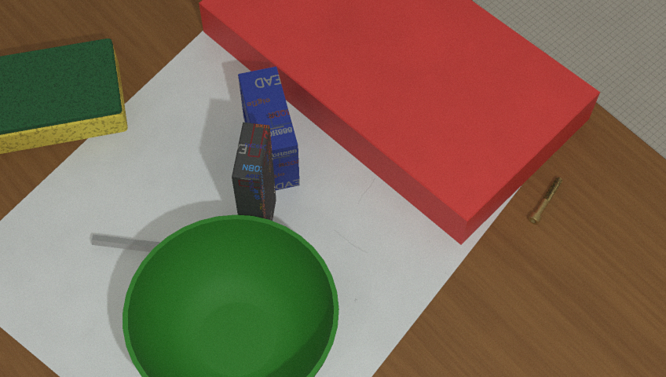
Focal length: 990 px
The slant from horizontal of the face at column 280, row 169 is 90 deg.
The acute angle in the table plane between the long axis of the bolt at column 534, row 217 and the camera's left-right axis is 57 deg.
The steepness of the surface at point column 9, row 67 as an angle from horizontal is 0 deg.
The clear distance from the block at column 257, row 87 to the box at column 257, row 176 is 4 mm.
